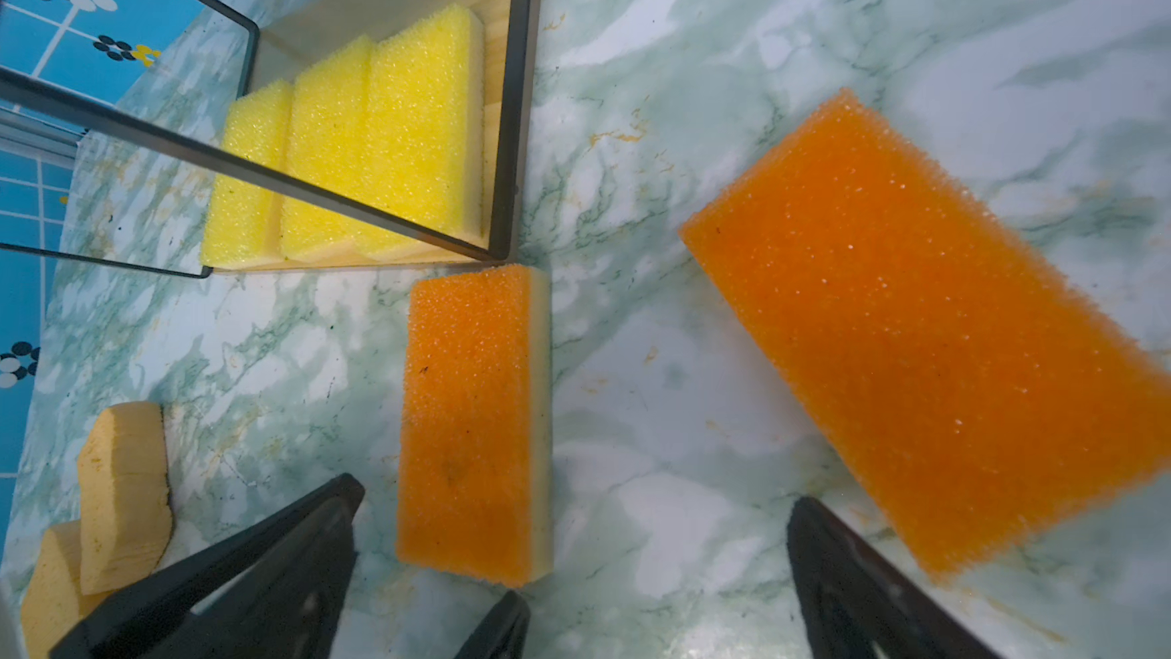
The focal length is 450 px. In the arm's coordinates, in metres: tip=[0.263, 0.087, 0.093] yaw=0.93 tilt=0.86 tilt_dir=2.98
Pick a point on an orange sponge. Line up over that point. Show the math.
Orange sponge: pixel (990, 404)
Spot straight below the gripper: (672, 469)
Offset right in the picture ≈ 0.088 m
Offset up in the picture ≈ 0.021 m
Picture right, in the arm's axes = (cos(yaw), sin(yaw)) = (cos(0.93), sin(0.93)) = (0.598, 0.802)
Picture up, in the arm's axes = (-sin(yaw), cos(yaw)) = (-0.802, 0.598)
Move = offset right × picture right + offset up × picture up = 0.088 × (0.598, 0.802) + 0.021 × (-0.802, 0.598) = (0.036, 0.083) m
Target = tip + move = (0.263, 0.087) + (0.036, 0.083) = (0.299, 0.170) m
Length of the move = √(0.036² + 0.083²) = 0.090 m
Lined up before the move (within 0.02 m)? 0.090 ≥ 0.02, so no
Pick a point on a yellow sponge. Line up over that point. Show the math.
Yellow sponge: pixel (428, 64)
Spot straight below the gripper: (672, 469)
Offset right in the picture ≈ -0.104 m
Offset up in the picture ≈ 0.179 m
Picture right, in the arm's axes = (cos(yaw), sin(yaw)) = (cos(0.93), sin(0.93)) = (0.598, 0.802)
Picture up, in the arm's axes = (-sin(yaw), cos(yaw)) = (-0.802, 0.598)
Move = offset right × picture right + offset up × picture up = -0.104 × (0.598, 0.802) + 0.179 × (-0.802, 0.598) = (-0.206, 0.024) m
Target = tip + move = (0.263, 0.087) + (-0.206, 0.024) = (0.057, 0.111) m
Length of the move = √((-0.206)² + 0.024²) = 0.207 m
Lined up before the move (within 0.02 m)? 0.207 ≥ 0.02, so no
